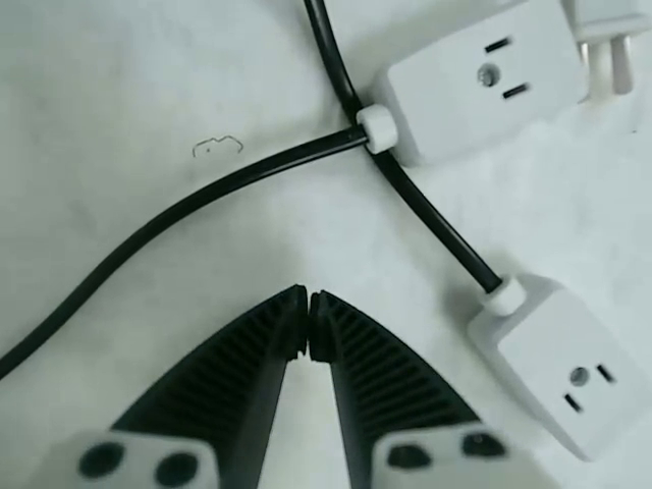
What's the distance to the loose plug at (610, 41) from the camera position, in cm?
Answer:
13.4 cm.
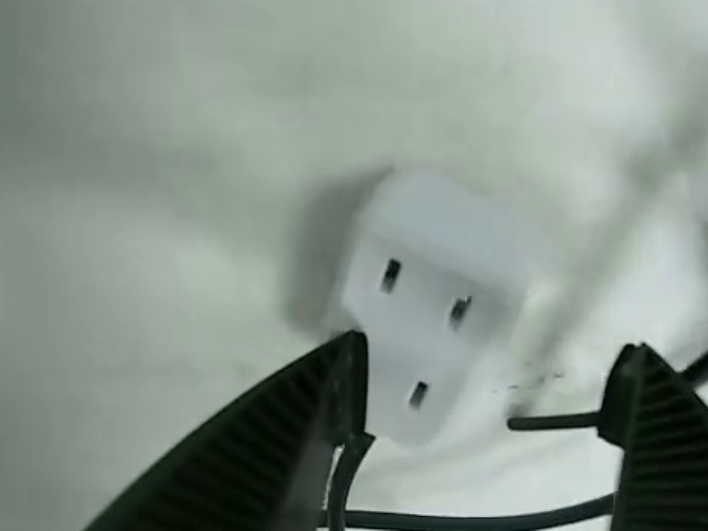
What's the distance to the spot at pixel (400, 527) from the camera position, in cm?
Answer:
18.0 cm.
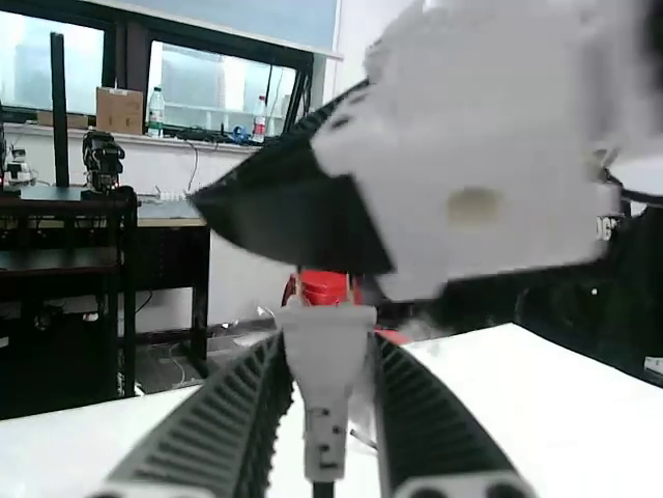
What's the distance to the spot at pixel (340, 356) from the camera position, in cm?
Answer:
11.4 cm.
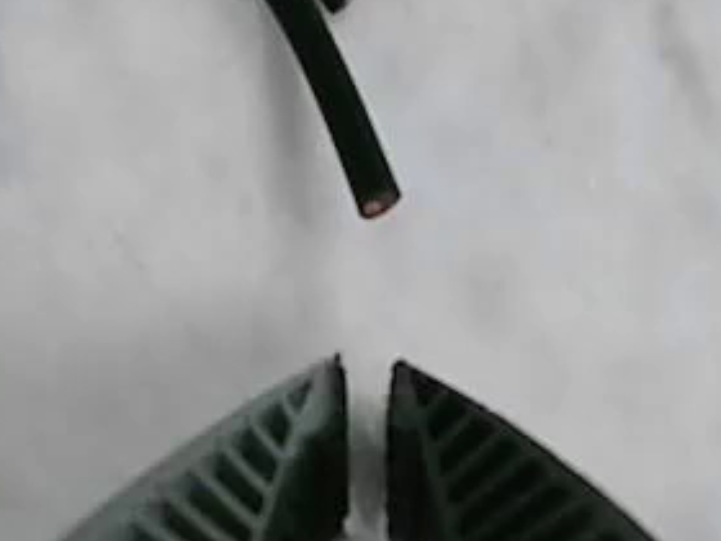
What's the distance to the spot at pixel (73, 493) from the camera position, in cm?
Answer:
16.0 cm.
